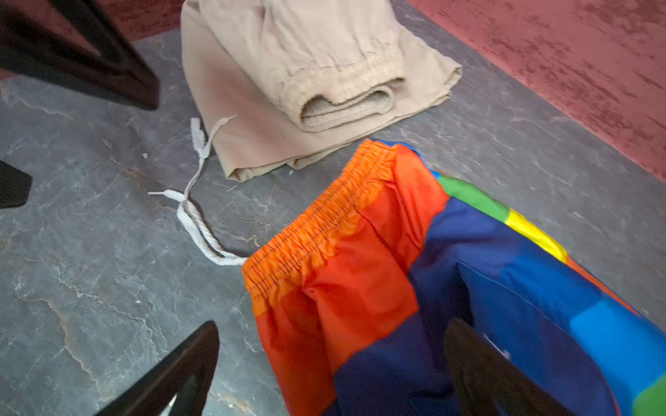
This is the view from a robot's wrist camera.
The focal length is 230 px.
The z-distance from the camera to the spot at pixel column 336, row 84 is twenty-five centimetres.
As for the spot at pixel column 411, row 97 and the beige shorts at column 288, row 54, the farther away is the spot at pixel column 411, row 97.
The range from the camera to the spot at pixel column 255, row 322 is eighteen centimetres.
